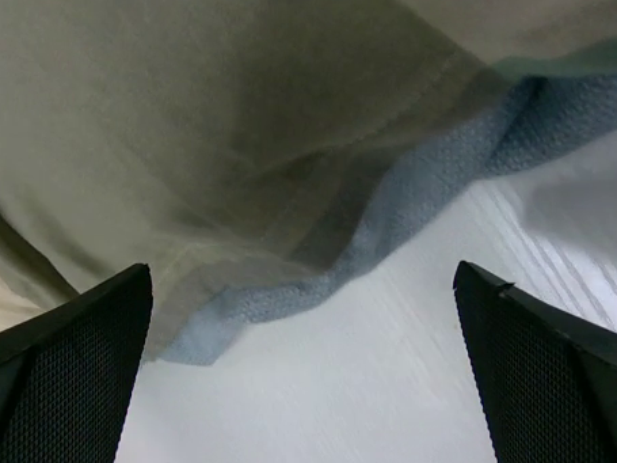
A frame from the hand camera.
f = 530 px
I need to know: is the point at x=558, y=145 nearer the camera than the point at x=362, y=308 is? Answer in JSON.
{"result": true}
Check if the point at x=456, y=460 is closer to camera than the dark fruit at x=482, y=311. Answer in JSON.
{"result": null}
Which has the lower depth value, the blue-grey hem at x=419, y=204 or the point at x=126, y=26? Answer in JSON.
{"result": "point at x=126, y=26"}
